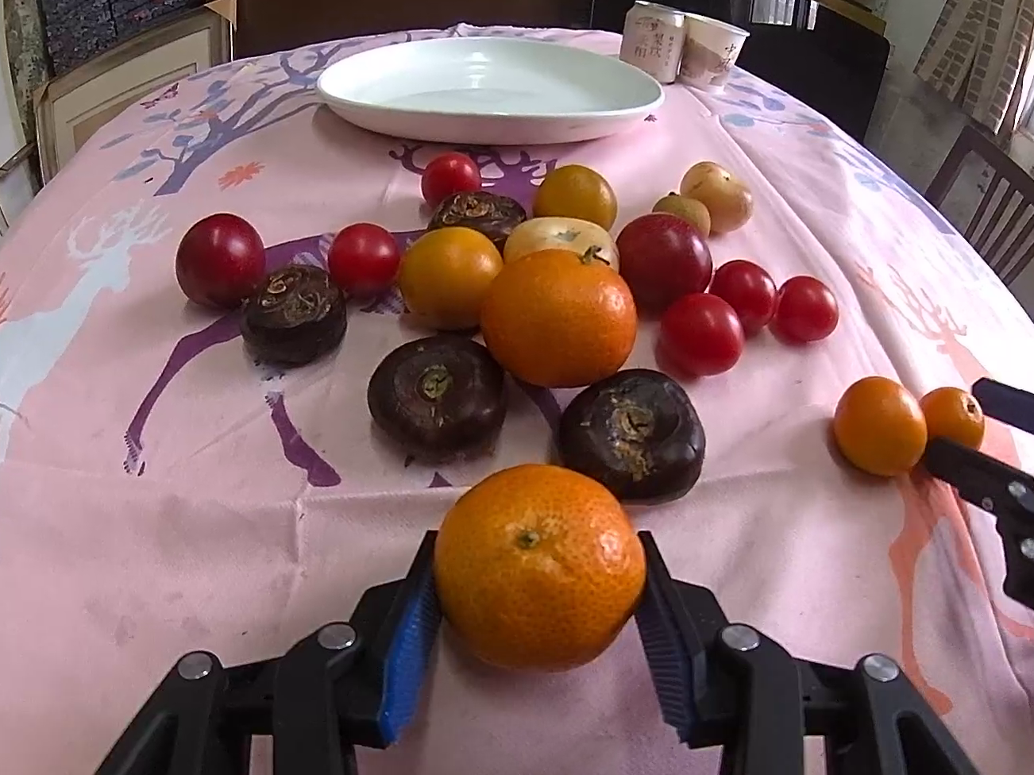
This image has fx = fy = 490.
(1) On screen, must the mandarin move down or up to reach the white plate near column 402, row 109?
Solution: up
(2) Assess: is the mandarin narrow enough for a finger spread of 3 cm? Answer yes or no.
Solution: no
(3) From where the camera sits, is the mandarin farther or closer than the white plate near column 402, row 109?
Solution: closer
